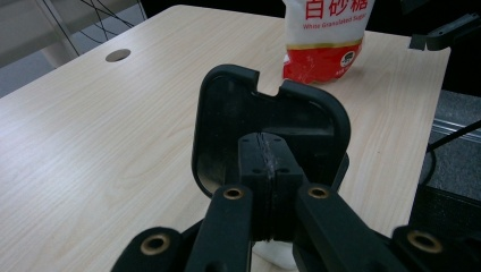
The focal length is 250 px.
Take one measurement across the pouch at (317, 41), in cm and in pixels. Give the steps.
Physical size ≈ 9.7 cm
Edge pixels: (286, 41), (362, 41)
Size in pixels = 362 - 286 = 76 px
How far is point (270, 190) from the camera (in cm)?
8.0
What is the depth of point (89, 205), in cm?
24.4
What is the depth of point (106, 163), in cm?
28.0
